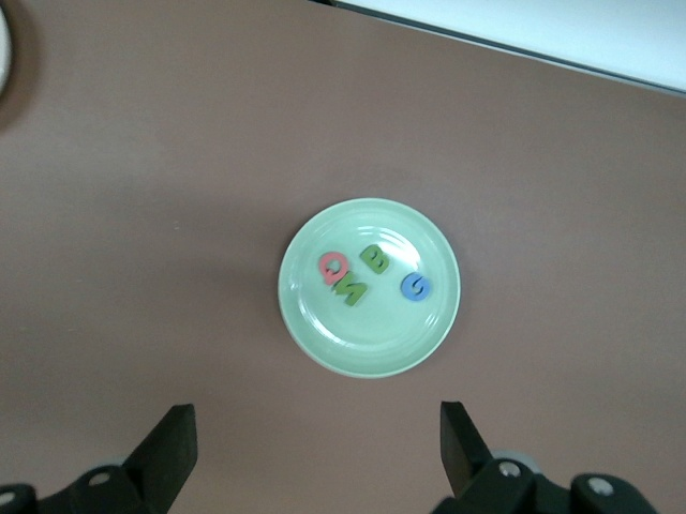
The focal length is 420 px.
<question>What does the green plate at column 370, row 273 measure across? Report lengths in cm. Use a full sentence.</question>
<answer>The width across the green plate at column 370, row 273 works out to 19.7 centimetres.</answer>
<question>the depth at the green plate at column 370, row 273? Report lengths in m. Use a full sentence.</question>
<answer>Relative to the camera, the green plate at column 370, row 273 sits at a depth of 0.470 metres.</answer>
